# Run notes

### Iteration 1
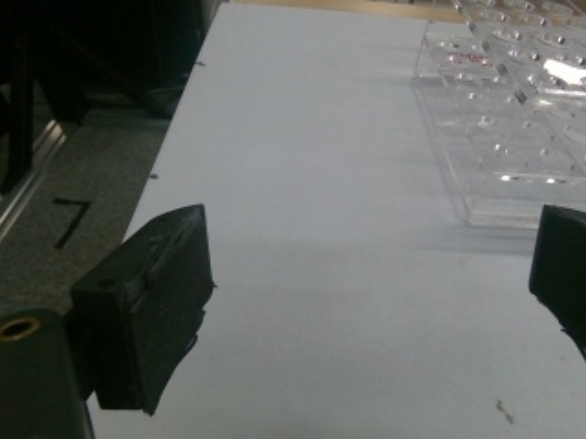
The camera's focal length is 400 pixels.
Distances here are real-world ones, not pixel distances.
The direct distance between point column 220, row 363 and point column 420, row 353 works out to 7 centimeters.
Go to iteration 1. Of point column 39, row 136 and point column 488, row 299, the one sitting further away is point column 39, row 136.
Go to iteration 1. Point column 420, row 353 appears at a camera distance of 15 centimeters.

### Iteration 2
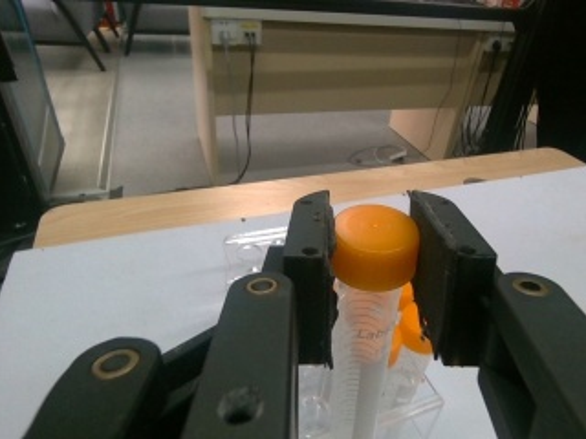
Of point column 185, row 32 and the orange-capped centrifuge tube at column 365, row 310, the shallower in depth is the orange-capped centrifuge tube at column 365, row 310.
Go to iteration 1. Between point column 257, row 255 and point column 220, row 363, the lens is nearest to point column 220, row 363.
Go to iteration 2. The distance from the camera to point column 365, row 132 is 234 centimeters.
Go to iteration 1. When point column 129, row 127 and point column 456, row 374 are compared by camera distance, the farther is point column 129, row 127.
